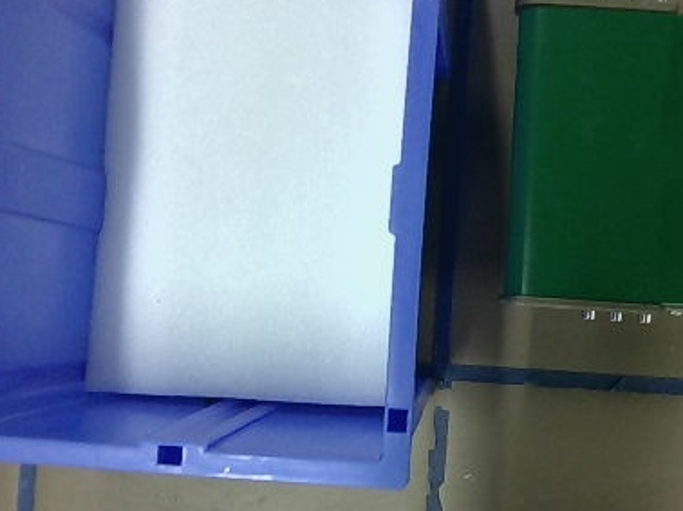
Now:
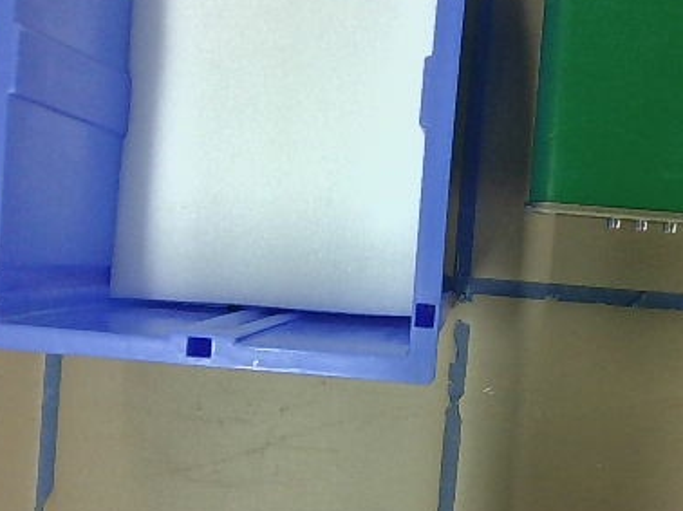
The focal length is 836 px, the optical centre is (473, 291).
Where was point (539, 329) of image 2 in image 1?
[518, 415]
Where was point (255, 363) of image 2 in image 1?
[227, 471]
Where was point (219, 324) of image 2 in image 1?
[193, 424]
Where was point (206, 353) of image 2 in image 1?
[177, 461]
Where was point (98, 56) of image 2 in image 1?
[73, 157]
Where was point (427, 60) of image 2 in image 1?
[395, 168]
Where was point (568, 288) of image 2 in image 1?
[546, 372]
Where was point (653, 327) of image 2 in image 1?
[631, 411]
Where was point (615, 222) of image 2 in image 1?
[589, 314]
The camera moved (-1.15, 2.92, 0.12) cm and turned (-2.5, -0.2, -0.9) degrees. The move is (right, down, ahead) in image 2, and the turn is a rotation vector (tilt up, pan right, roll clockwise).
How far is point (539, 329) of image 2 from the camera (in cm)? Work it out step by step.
Match in image 1: (518, 415)
Lens distortion: small
Without the rotation = (518, 415) rotated by (2.5, 0.2, 0.9) degrees = (519, 379)
Shift in y = 379 - 329 = 50 px
Pixels from centre = 379 - 291 = 88 px
Depth = (focal length * move down - pixels from centre * move ahead) / shift = (836 * 2.92 - 88 * 0.12) / 50 = (2441.12 - 10.56) / 50 = 2430.56 / 50 = 48.6 cm
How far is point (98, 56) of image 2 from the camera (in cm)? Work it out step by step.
Match in image 1: (73, 157)
Lens distortion: small
Without the rotation = (73, 157) rotated by (2.5, 0.2, 0.9) degrees = (76, 113)
Shift in y = 113 - 56 = 57 px
Pixels from centre = 113 - 291 = -178 px
Depth = (focal length * move down - pixels from centre * move ahead) / shift = (836 * 2.92 - (-178) * 0.12) / 57 = (2441.12 - (-21.36)) / 57 = 2462.48 / 57 = 43.2 cm
